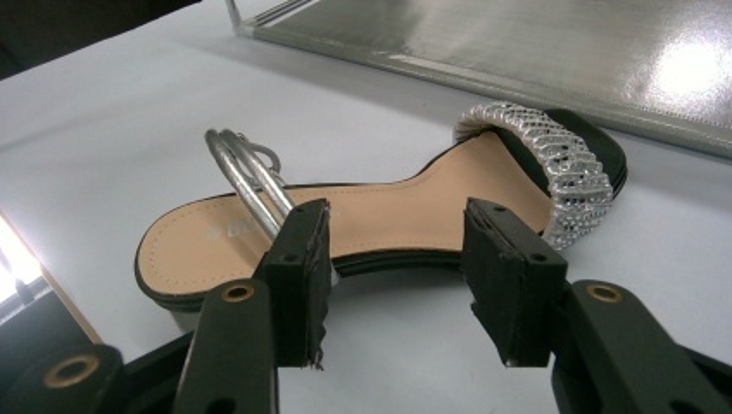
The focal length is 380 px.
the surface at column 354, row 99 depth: 30 centimeters
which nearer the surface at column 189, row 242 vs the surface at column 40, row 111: The surface at column 189, row 242
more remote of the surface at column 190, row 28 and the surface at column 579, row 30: The surface at column 190, row 28
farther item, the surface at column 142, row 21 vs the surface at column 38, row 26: The surface at column 142, row 21
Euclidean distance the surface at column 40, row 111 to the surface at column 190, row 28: 19 centimeters
